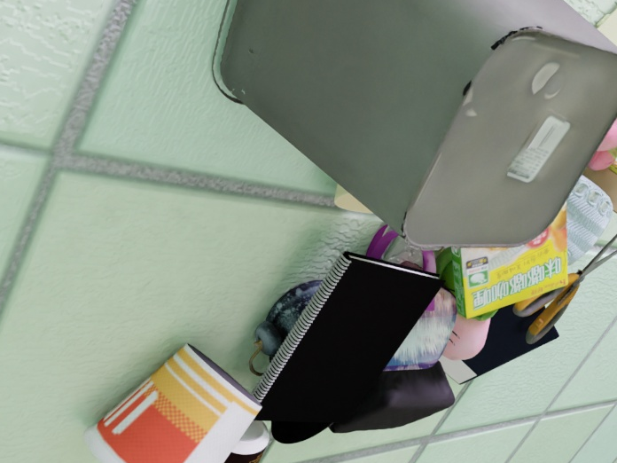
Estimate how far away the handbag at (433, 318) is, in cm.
90.4
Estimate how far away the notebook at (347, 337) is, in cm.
84.4
